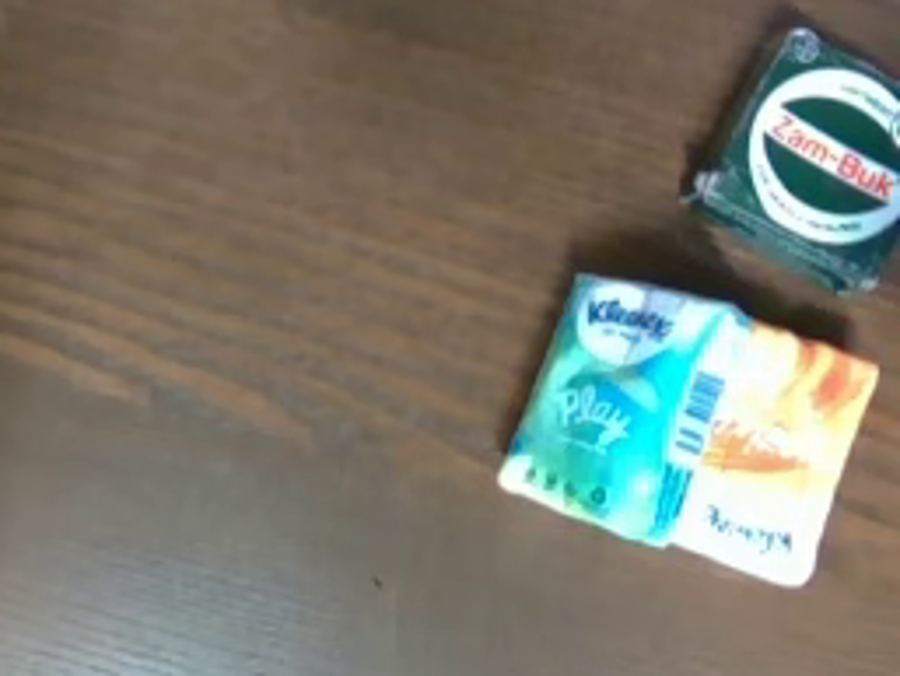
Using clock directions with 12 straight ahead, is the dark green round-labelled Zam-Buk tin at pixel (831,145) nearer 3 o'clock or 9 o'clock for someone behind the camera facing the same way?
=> 3 o'clock
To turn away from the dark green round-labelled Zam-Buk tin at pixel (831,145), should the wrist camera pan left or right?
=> left
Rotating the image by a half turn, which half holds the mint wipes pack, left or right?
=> left
